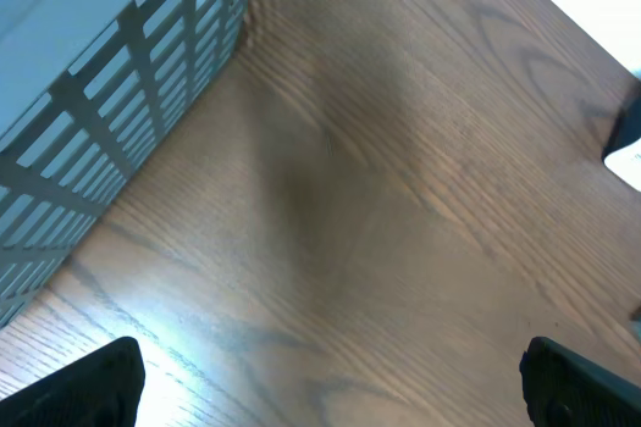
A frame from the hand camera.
(1) which way to nudge the arm for the grey slatted basket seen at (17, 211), left or right
Solution: left
(2) Would the hand remain short of the grey slatted basket following a 200 mm forward move along its axis? Yes or no?
Solution: no
